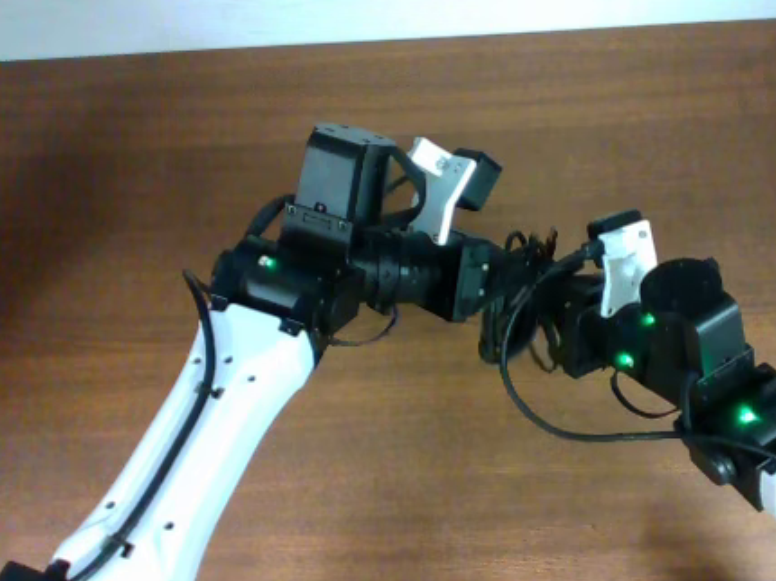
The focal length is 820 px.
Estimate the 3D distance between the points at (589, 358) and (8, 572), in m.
0.442
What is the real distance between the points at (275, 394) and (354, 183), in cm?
15.3
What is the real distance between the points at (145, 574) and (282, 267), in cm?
19.6
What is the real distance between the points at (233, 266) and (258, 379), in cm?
8.3
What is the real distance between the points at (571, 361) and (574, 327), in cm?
3.4
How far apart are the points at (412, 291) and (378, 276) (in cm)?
3.2
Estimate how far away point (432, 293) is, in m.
0.634
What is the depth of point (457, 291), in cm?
61.6
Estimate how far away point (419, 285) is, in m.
0.624
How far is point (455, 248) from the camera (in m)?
0.619
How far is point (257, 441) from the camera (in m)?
0.495
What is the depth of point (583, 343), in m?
0.677
